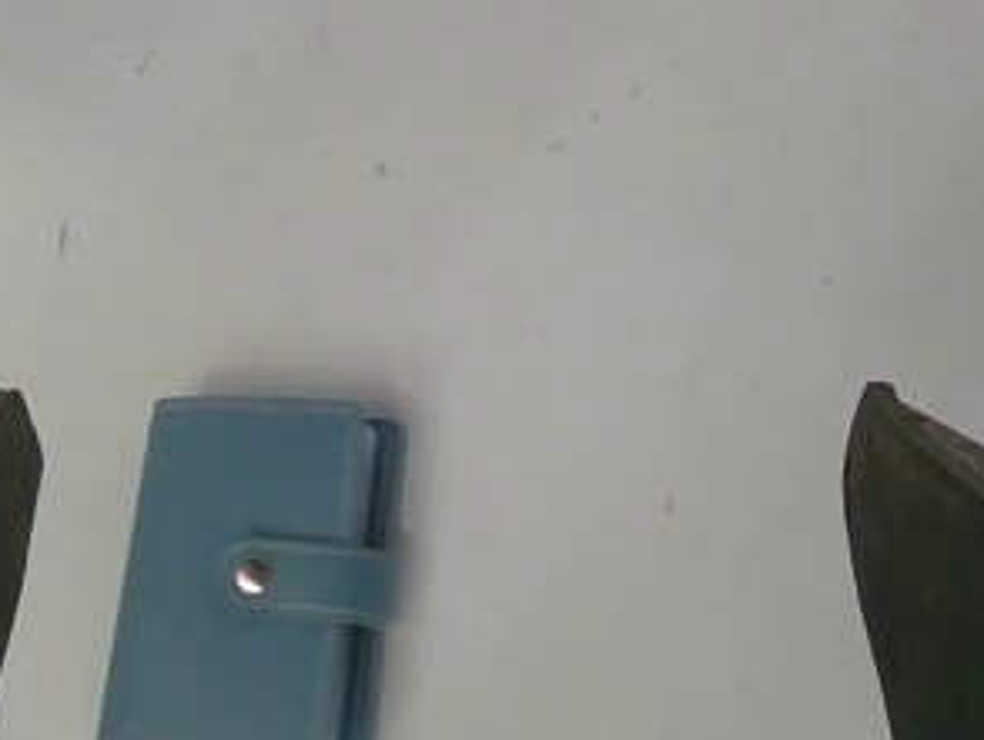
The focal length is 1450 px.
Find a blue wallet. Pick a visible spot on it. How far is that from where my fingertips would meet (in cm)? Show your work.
Where the fingertips would meet: pixel (435, 429), depth ≈ 14.9 cm
Blue wallet: pixel (256, 567), depth ≈ 40.5 cm
Ahead = object depth - fingertip depth = 40.5 - 14.9 = 25.6 cm
Right of the fingertips ≈ -5.3 cm
Down from the fingertips ≈ 6.8 cm
Straight-line distance = sqrt(ahead^2 + right^2 + down^2) = sqrt(25.6^2 + (-5.3)^2 + 6.8^2) = 27.0 cm
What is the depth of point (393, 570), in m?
0.413
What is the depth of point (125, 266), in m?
0.486
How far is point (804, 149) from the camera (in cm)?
43.5
